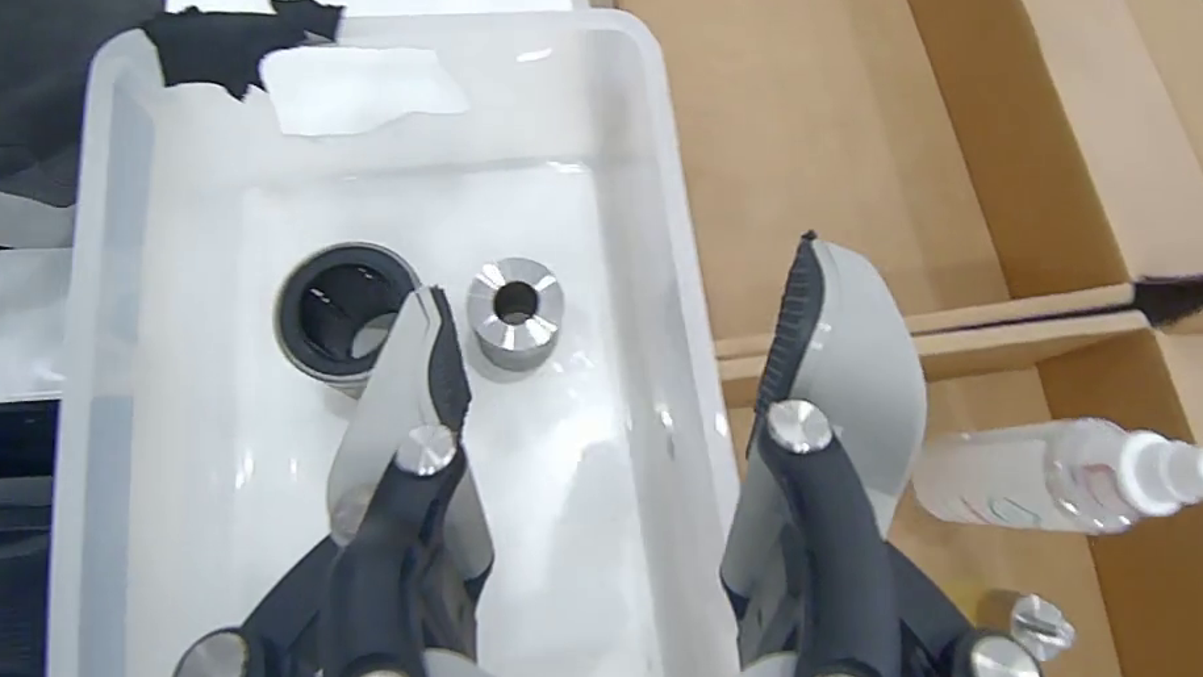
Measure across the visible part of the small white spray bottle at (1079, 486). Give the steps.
True size: about 4.0 cm
Endpoints: (1076, 532), (1085, 418)
Apparent size = sqrt((1085 - 1076)^2 + (532 - 418)^2) = 114 px
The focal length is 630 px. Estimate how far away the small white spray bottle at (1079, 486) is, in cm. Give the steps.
Depth = focal length * true size / apparent size = 630 * 4.0 / 114 = 22.1 cm
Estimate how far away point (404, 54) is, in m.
0.235
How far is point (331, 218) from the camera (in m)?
0.299
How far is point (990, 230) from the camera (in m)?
0.347
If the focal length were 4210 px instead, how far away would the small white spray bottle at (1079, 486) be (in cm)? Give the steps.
Depth = focal length * true size / apparent size = 4210 * 4.0 / 114 = 147.7 cm
